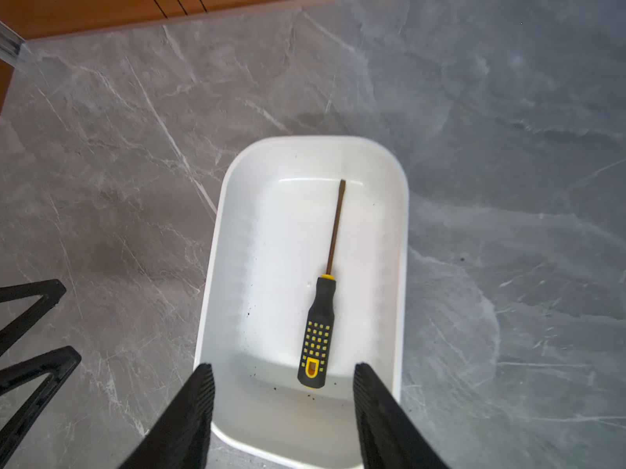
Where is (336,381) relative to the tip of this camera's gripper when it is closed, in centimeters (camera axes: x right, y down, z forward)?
(3.0, 8.6, 16.8)

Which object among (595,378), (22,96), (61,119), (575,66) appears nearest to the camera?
(595,378)

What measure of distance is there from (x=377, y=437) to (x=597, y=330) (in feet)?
0.89

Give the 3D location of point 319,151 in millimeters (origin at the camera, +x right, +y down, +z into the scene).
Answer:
(5, -77, 260)

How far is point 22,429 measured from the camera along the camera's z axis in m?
0.15

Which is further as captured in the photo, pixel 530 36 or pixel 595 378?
pixel 530 36

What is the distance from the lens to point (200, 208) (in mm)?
320

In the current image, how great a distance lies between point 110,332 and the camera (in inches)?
12.30

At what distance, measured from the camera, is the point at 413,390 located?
0.25m

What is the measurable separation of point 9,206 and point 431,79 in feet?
2.06

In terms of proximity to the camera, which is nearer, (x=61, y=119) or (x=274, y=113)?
(x=274, y=113)

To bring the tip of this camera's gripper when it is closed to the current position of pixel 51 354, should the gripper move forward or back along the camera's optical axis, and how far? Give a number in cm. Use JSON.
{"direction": "forward", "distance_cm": 6.6}

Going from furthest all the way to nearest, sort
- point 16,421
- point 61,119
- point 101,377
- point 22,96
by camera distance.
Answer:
point 22,96 → point 61,119 → point 101,377 → point 16,421

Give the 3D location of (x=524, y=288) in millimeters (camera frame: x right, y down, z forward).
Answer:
(186, 45, 253)

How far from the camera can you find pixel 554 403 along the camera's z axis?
23.7 centimetres

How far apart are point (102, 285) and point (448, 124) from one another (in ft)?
1.49

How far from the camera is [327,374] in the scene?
0.872 ft

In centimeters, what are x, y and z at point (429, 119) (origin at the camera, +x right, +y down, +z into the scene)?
(12.2, -11.6, 29.1)

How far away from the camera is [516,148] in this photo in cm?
27.2

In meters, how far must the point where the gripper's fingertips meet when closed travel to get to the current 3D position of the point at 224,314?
0.18

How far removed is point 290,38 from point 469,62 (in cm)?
21.5

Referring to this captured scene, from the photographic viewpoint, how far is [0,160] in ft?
1.31

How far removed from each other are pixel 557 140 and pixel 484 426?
0.829ft

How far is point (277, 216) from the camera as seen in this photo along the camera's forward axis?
30.1 cm

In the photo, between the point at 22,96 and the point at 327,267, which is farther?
the point at 22,96

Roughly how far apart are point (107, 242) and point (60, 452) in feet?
0.79

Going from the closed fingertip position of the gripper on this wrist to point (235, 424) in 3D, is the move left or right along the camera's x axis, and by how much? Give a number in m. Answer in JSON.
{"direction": "left", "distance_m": 0.059}
